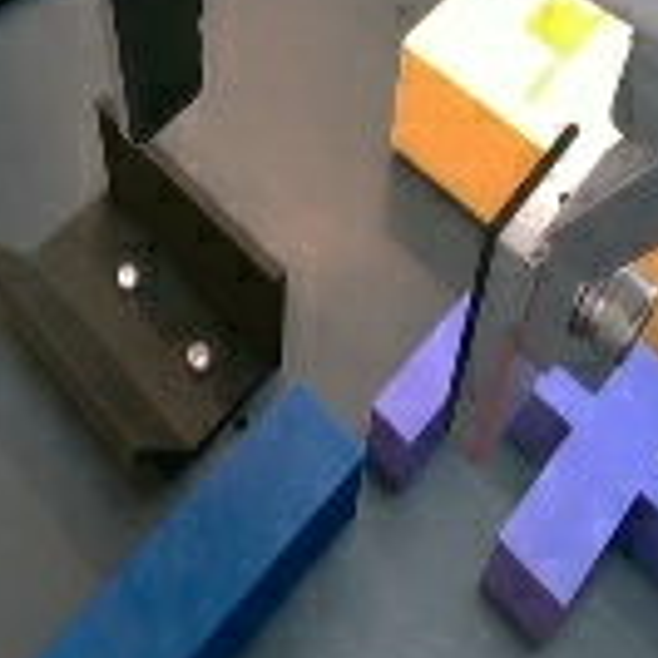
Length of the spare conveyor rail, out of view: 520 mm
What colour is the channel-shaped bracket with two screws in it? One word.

Black

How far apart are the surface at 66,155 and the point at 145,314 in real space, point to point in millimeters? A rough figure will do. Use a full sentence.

As the crow flies, the surface at 66,155 to the point at 145,314 is 101 mm.

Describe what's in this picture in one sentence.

A close-up of a grey surface with a black channel-shaped bracket held by two screws, some blue, purple and orange blocks, and part of a gripper on the right.

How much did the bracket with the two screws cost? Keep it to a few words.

Can't tell from the photo.

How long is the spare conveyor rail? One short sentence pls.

The spare conveyor rail is 520 mm long.

